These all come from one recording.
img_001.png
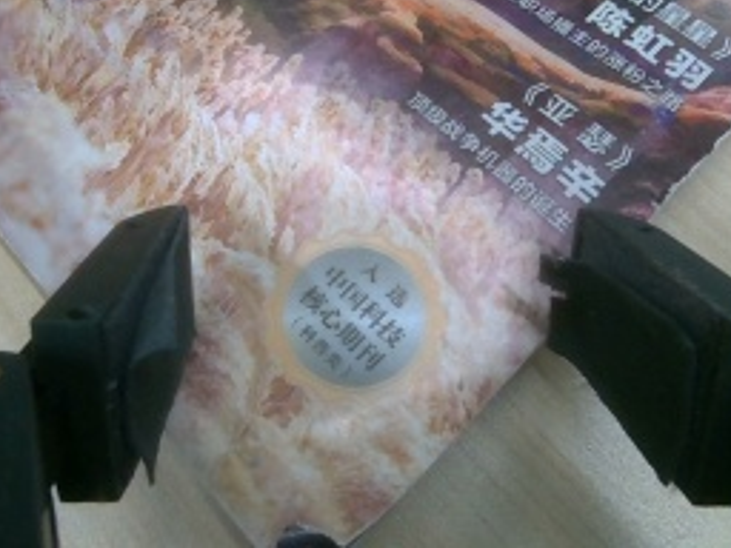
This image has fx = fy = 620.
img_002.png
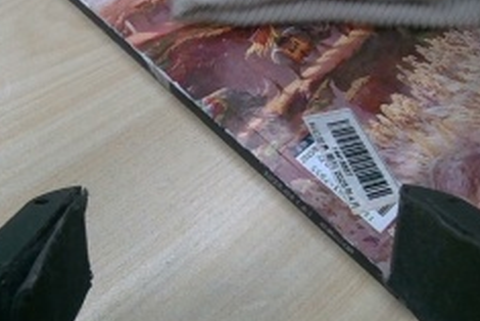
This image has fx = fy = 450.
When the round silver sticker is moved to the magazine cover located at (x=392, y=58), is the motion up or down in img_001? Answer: Up
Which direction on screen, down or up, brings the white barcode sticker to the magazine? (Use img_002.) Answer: Up
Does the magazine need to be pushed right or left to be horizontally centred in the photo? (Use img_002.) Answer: Left
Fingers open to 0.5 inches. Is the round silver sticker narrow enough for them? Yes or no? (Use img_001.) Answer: No
